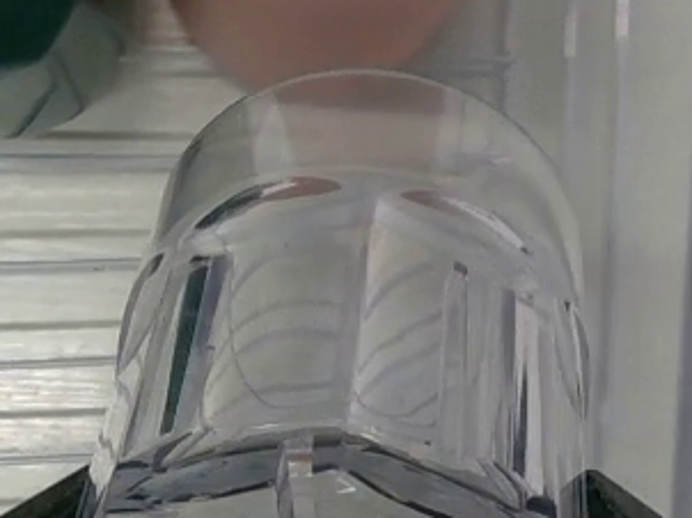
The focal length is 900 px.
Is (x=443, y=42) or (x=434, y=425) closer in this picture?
(x=434, y=425)

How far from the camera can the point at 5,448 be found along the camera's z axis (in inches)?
11.67

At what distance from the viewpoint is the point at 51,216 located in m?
0.291

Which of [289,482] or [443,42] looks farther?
[443,42]

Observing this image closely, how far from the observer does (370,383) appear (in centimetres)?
9.8

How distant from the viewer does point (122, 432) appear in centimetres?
10.5

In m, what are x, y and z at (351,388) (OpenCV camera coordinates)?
(0.001, 0.014, 0.097)

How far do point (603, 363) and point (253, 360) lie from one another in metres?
0.245

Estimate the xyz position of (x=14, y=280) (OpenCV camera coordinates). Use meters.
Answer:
(-0.105, 0.008, 0.292)

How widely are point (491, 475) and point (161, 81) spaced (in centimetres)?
22.4

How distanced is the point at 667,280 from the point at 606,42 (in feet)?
0.282

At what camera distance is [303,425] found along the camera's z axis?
0.307ft

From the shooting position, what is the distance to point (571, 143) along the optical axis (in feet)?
1.021

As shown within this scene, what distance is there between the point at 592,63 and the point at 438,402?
0.238m

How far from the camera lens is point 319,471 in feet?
0.297

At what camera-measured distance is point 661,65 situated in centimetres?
31.2

